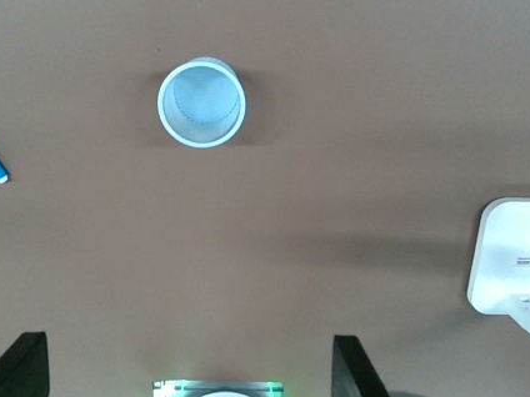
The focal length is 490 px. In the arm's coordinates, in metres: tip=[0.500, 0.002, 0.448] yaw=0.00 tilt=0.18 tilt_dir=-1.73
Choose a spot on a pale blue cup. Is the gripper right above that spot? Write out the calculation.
Pale blue cup: at (201, 102)
Spot straight below the gripper: (224, 119)
Offset right in the image ≈ -0.028 m
Offset up in the image ≈ 0.015 m
Image right, in the arm's axes = (cos(yaw), sin(yaw)) = (cos(0.00), sin(0.00)) = (1.000, 0.000)
Image up, in the arm's axes = (-sin(yaw), cos(yaw)) = (0.000, 1.000)
Move = offset right × image right + offset up × image up = -0.028 × (1.000, 0.000) + 0.015 × (0.000, 1.000) = (-0.028, 0.015) m
New position = tip + move = (0.500, 0.002) + (-0.028, 0.015) = (0.472, 0.017) m
Distance to move = √((-0.028)² + 0.015²) = 0.032 m
Lined up (within 0.02 m)? 0.032 ≥ 0.02, so no
